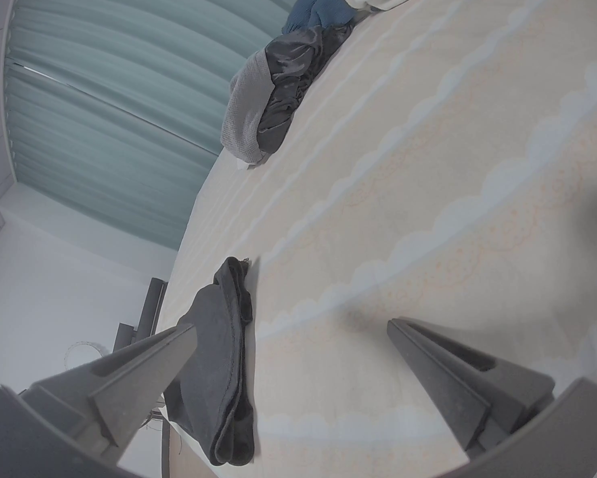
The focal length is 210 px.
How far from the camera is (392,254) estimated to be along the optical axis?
4.28 inches

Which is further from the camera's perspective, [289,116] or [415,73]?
[289,116]

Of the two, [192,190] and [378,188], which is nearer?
[378,188]

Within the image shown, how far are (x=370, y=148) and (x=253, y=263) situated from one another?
179 millimetres

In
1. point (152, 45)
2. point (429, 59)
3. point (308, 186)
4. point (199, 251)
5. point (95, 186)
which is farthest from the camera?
point (95, 186)

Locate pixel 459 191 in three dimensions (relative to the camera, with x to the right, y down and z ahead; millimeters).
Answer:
(78, -21, 86)

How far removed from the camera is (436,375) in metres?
0.058

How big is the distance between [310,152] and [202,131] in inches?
62.79

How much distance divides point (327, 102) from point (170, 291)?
1.048 m

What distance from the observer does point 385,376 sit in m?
0.087

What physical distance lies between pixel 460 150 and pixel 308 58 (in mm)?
308

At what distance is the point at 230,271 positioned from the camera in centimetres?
21.7

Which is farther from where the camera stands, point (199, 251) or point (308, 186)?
point (199, 251)

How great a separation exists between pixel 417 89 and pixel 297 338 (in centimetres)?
20.2

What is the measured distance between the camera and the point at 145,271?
2.192 meters

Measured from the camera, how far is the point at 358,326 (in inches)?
4.33

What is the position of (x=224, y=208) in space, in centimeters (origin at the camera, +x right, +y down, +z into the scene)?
(-17.6, -7.1, 47.9)

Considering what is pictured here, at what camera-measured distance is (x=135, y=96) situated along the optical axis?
3.554 ft

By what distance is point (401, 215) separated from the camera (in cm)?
11.1

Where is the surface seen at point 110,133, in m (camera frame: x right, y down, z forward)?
(-1.603, -0.871, 1.240)

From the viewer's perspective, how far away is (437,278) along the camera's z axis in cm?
8.5

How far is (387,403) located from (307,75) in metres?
0.419

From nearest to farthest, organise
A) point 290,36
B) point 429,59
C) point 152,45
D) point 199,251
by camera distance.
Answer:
point 429,59, point 290,36, point 199,251, point 152,45
